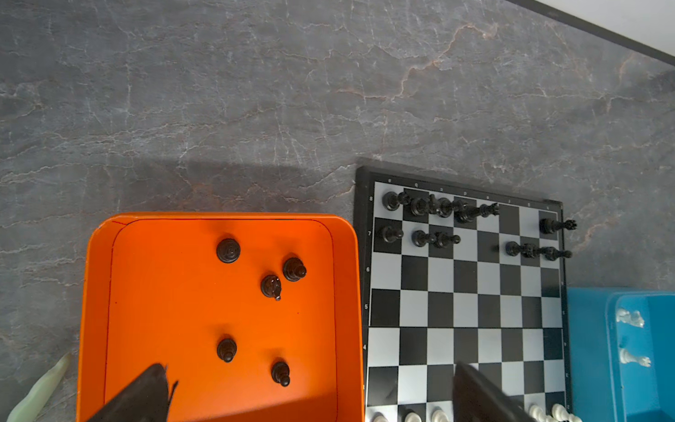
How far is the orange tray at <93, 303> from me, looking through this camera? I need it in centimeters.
Approx. 18.2 cm.

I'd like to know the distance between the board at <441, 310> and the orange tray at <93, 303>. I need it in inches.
Approx. 11.6 in.

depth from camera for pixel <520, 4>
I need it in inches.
Approx. 17.7 in.

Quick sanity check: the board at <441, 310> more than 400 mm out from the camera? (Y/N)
N.

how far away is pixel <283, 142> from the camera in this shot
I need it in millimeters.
Approx. 289 mm.

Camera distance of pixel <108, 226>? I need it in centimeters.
Approx. 19.0 cm.

